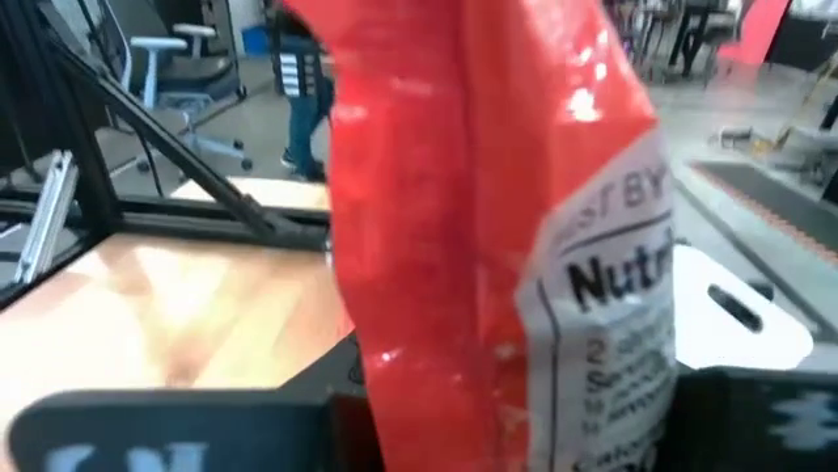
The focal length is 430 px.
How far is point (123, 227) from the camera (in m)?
0.545
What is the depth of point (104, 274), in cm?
47.4
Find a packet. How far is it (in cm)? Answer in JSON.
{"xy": [502, 188], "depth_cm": 5.3}
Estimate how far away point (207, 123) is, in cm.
319.9
